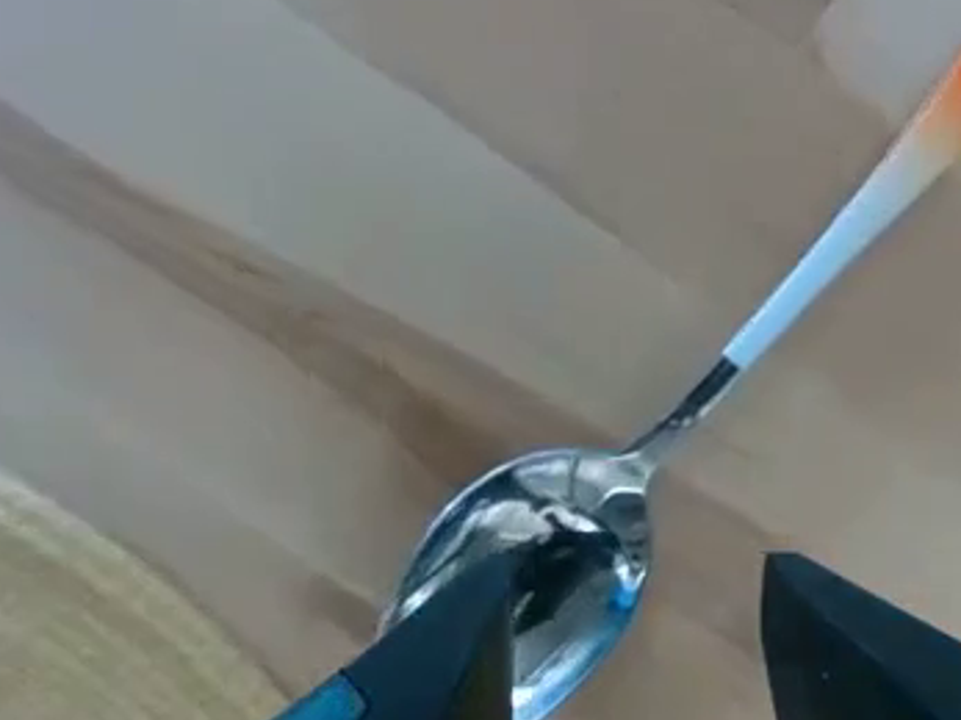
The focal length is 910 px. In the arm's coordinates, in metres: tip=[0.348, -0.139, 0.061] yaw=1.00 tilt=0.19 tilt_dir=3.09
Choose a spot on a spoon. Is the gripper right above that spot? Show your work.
Spoon: at (552, 566)
Going straight down, the gripper lands at: (657, 479)
Offset right in the picture ≈ -0.019 m
Offset up in the picture ≈ -0.015 m
Picture right, in the arm's axes = (cos(yaw), sin(yaw)) = (cos(1.00), sin(1.00)) = (0.540, 0.841)
Picture up, in the arm's axes = (-sin(yaw), cos(yaw)) = (-0.841, 0.540)
Move = offset right × picture right + offset up × picture up = -0.019 × (0.540, 0.841) + (-0.015) × (-0.841, 0.540) = (0.002, -0.024) m
Goal = tip + move = (0.348, -0.139) + (0.002, -0.024) = (0.350, -0.163) m
Length of the move = √(0.002² + (-0.024)²) = 0.024 m
Lined up (within 0.02 m)? 0.024 ≥ 0.02, so no
